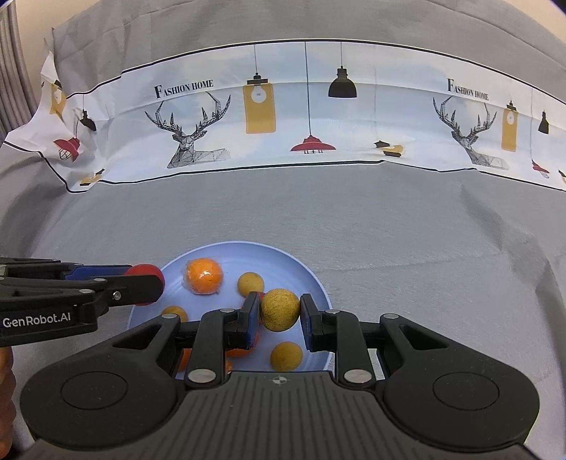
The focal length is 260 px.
Find an orange. Give the pixel, then the depth in cm.
(x=204, y=276), 25.6 cm

Is there a light blue plate in this image?
yes

The surface at (x=68, y=235) is how far from the yellow round fruit seen at (x=279, y=309)? Tell me briefly.
About 42.6 cm, straight-line.

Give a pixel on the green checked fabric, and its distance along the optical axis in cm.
I can't find the green checked fabric in this picture.

